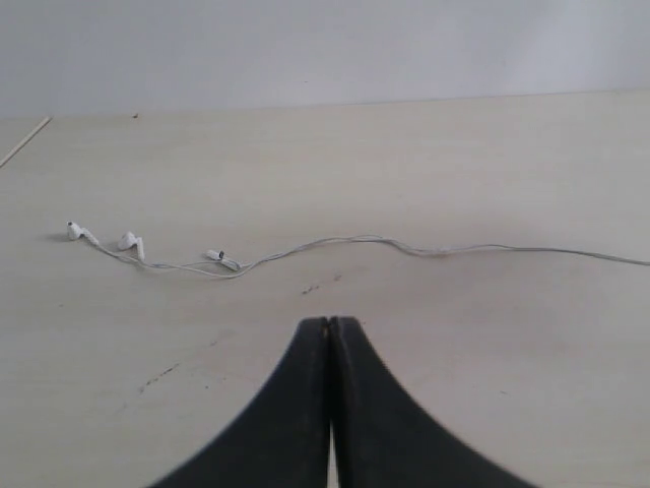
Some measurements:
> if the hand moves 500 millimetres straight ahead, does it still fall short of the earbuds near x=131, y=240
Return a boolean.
false
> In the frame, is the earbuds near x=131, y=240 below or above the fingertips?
above
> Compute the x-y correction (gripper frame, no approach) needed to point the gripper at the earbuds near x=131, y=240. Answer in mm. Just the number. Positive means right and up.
-175, -103
